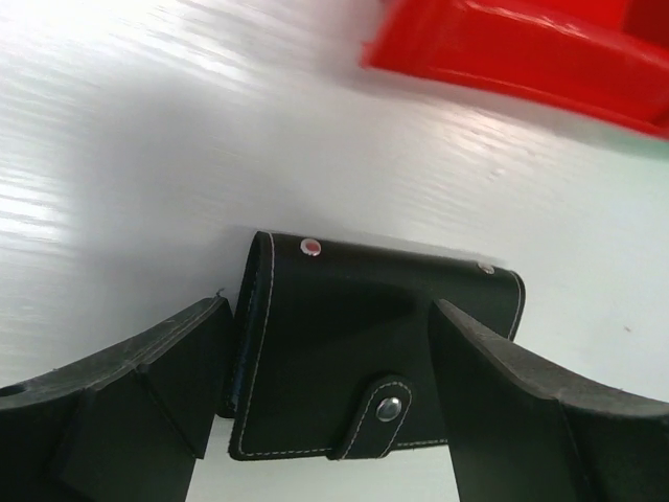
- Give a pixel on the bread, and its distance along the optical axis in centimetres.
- can't see any bread
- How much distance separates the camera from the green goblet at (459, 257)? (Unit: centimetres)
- not in frame
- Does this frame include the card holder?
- yes
